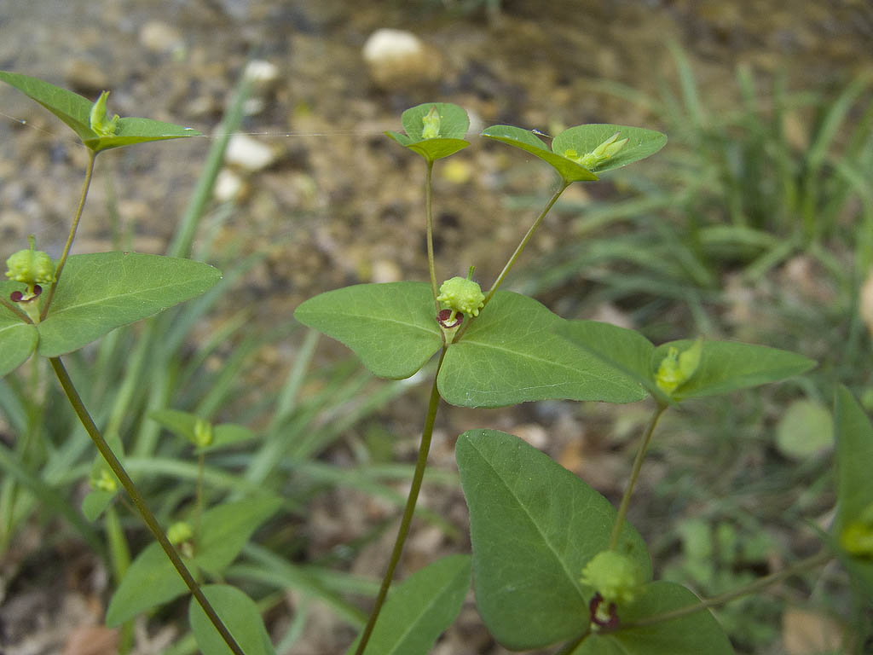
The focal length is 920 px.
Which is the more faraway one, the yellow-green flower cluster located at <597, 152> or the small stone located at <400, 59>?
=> The small stone
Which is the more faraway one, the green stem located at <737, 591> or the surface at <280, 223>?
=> The surface at <280, 223>
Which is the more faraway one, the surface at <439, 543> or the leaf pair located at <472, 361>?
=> The surface at <439, 543>
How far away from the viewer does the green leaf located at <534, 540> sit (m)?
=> 0.087 m
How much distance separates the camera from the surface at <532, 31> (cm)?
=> 46.0 cm
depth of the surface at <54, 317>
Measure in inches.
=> 3.4 in
